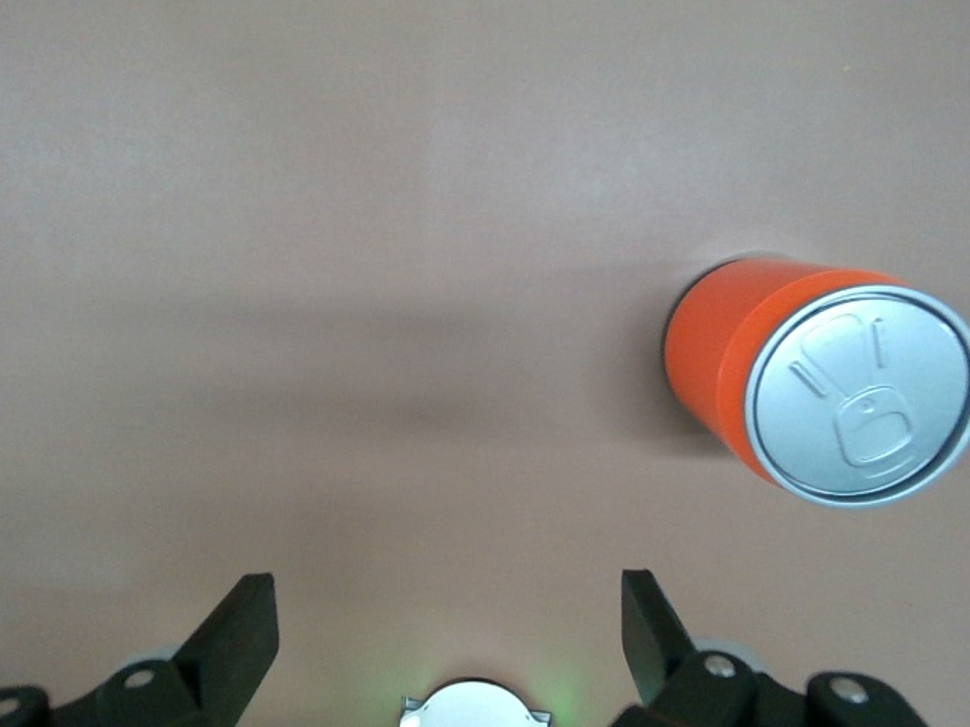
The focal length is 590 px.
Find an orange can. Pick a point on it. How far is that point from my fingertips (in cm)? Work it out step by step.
Where the fingertips would meet: pixel (450, 579), depth: about 16.4 cm
Orange can: pixel (826, 371), depth: about 41.1 cm
Ahead = object depth - fingertip depth = 41.1 - 16.4 = 24.7 cm
Right of the fingertips: about 24.9 cm
Down from the fingertips: about -5.6 cm
Total distance = sqrt(ahead^2 + right^2 + down^2) = sqrt(24.7^2 + 24.9^2 + (-5.6)^2) = 35.5 cm
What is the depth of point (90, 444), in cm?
67.3
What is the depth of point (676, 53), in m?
0.55
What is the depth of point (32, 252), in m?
0.62
